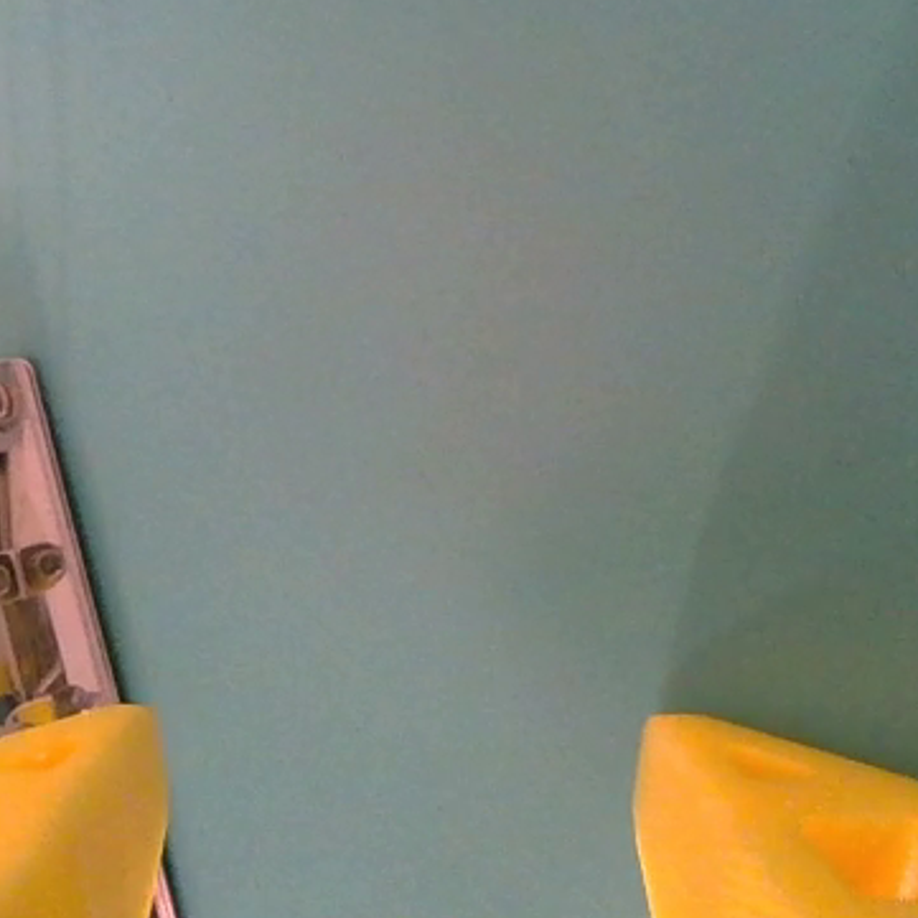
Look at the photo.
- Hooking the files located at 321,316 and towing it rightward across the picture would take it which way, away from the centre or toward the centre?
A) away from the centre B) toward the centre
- B) toward the centre
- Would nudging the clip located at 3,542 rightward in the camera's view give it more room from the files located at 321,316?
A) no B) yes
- A) no
